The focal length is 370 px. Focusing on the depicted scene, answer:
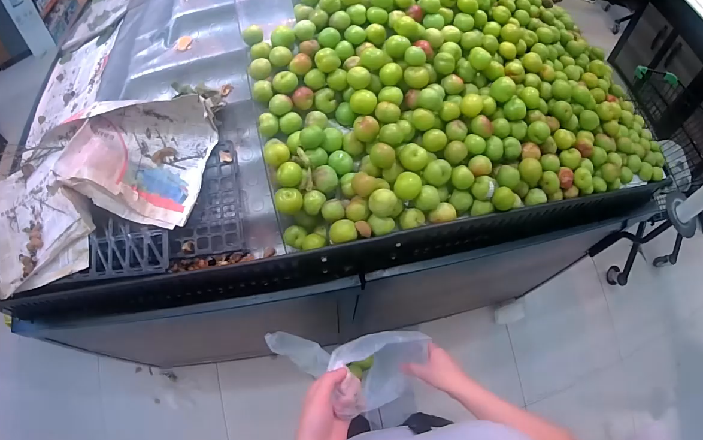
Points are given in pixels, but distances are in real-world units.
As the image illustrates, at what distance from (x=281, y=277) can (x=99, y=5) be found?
109.7cm

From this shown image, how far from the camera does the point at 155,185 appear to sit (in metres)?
0.564

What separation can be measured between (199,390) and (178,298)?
0.875 m

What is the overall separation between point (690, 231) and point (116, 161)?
1.175 m

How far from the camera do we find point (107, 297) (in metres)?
0.516

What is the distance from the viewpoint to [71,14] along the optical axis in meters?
1.986

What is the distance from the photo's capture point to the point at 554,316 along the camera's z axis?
1.332 metres

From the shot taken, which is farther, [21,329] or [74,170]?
[21,329]

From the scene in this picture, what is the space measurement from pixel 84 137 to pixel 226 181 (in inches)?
11.19

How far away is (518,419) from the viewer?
38.7 centimetres

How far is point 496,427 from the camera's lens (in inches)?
11.20

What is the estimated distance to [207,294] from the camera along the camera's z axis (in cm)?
60.4

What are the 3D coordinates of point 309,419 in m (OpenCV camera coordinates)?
(-0.043, 0.210, 0.345)

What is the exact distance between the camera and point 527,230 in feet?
2.184

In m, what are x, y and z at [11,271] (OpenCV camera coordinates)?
(-0.648, 0.096, 0.473)

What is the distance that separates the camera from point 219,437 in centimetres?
115.0

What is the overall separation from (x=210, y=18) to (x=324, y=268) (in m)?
0.516

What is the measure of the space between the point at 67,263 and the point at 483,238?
29.95 inches

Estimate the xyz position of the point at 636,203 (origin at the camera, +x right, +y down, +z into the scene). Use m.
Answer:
(0.658, -0.041, 0.663)
